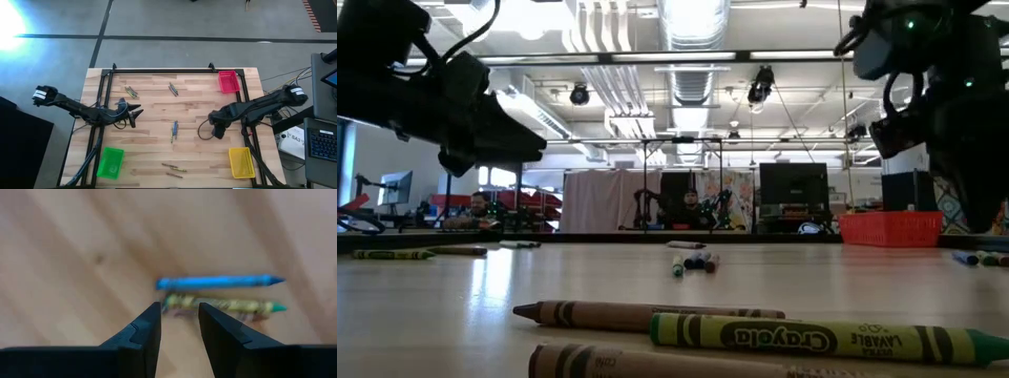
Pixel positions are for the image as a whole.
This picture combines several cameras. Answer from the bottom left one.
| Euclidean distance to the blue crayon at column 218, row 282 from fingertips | 0.038 m |
